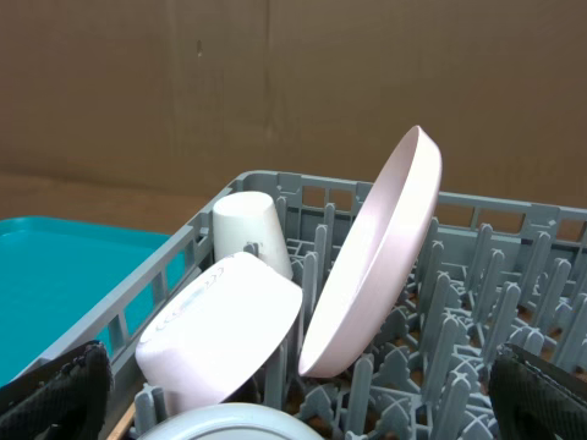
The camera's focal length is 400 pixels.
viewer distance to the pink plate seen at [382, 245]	18.4cm
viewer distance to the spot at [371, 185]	44.7cm
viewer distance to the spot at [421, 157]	21.1cm
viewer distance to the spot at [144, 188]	67.6cm
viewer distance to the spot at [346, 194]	46.0cm
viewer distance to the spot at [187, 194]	66.2cm
